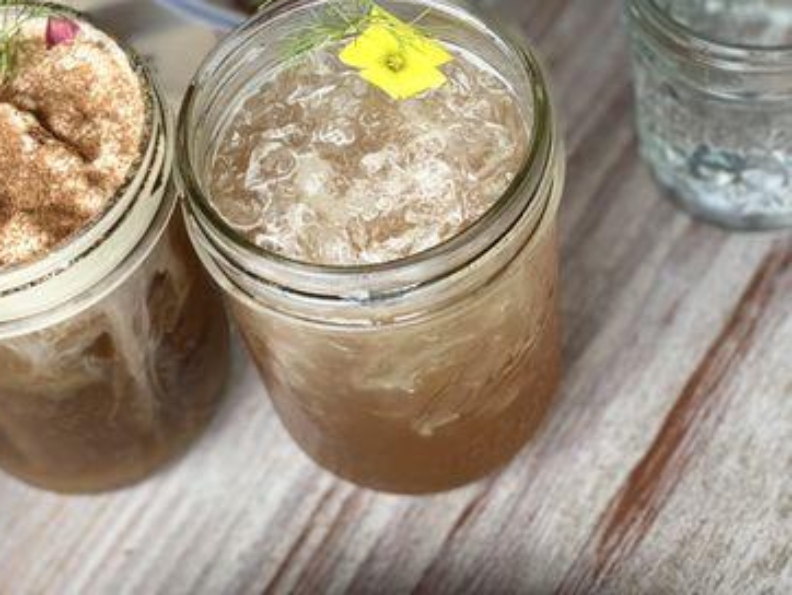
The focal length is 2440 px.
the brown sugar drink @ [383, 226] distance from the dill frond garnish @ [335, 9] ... 5.7 cm.
